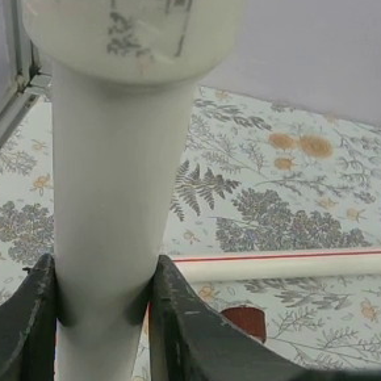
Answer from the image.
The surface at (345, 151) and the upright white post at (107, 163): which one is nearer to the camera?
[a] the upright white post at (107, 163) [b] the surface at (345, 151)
[a] the upright white post at (107, 163)
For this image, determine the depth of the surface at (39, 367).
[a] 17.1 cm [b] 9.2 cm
[b] 9.2 cm
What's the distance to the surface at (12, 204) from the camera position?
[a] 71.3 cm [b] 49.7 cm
[b] 49.7 cm
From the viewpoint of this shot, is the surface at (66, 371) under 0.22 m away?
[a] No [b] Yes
[b] Yes
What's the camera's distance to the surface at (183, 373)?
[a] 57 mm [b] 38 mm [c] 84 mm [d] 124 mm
[c] 84 mm
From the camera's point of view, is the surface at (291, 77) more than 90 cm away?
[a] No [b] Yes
[a] No
